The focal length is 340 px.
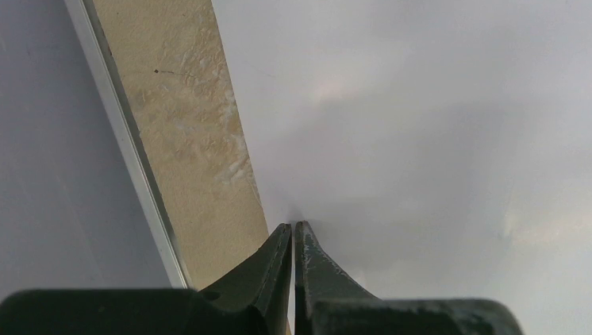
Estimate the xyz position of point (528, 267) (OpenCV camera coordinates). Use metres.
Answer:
(0.094, 0.041, 0.132)

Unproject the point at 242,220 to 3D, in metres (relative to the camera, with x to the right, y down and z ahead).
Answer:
(-0.025, 0.025, 0.162)

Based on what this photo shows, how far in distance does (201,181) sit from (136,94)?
0.163 ft

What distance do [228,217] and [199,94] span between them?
0.058 m

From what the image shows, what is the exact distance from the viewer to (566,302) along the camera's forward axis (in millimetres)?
131

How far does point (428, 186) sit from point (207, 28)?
0.367 ft

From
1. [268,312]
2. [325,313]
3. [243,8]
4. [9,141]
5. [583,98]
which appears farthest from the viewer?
[9,141]

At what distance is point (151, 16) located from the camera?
15.0 cm

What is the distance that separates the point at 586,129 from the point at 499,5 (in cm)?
5.4

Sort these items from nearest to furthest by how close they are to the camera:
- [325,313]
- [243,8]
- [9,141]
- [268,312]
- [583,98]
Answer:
[325,313] < [268,312] < [583,98] < [243,8] < [9,141]

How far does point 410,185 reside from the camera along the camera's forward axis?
5.36 inches

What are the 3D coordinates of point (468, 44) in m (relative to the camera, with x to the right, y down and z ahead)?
(0.061, -0.043, 0.118)

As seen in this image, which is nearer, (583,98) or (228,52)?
(583,98)

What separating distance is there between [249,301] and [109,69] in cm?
16.0

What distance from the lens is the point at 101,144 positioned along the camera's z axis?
0.193 metres

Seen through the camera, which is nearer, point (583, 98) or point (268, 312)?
point (268, 312)

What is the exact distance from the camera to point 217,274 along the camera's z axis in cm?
17.4

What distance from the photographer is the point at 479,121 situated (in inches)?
4.85

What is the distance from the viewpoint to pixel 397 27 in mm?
123

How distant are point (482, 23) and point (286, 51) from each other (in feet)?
0.236

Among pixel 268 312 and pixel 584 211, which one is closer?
pixel 268 312

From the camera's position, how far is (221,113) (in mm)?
152

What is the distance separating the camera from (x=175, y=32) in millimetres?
149
